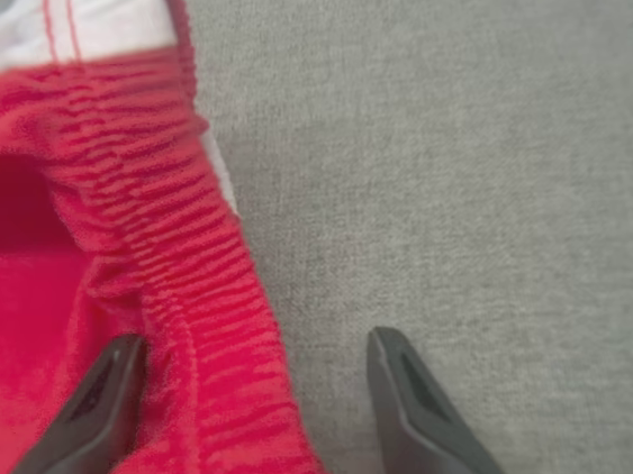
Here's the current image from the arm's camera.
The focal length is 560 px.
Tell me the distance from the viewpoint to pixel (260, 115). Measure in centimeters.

It's 13.5cm away.

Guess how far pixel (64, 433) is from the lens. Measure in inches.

Its depth is about 2.8in.

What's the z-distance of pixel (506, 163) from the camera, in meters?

0.113m from the camera.

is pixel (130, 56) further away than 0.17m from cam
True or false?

False

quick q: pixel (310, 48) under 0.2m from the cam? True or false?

True

